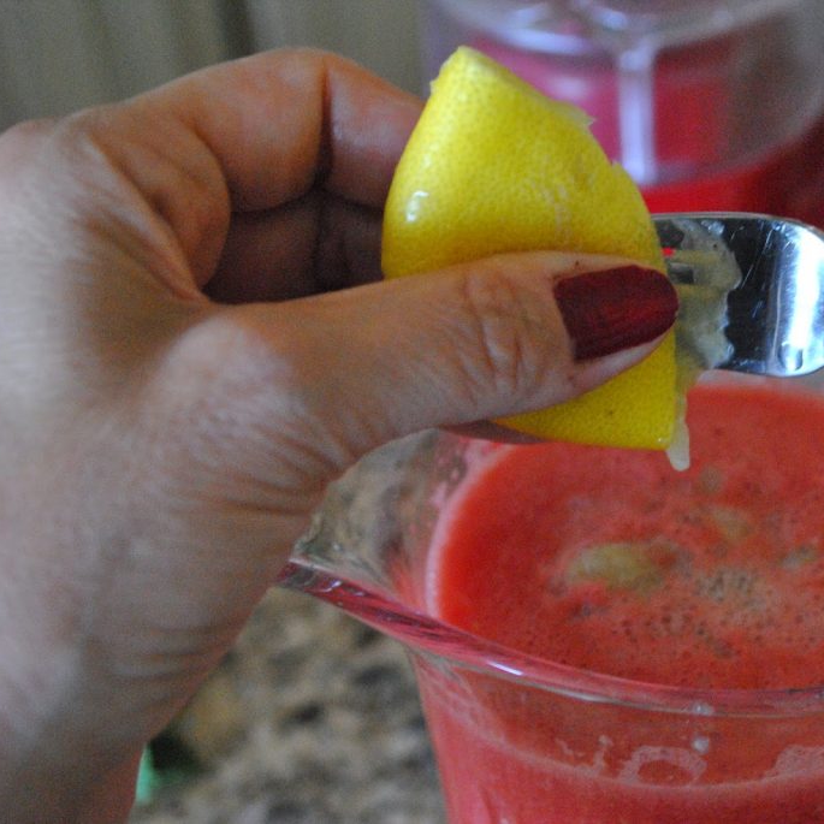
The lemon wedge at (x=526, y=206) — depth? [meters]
0.276
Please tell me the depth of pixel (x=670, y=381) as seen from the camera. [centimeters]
29.5
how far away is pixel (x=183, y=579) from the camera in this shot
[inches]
10.0
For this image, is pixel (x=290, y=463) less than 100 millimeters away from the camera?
no
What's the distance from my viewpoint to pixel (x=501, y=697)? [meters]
0.275
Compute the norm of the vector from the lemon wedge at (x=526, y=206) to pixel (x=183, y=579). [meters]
0.073
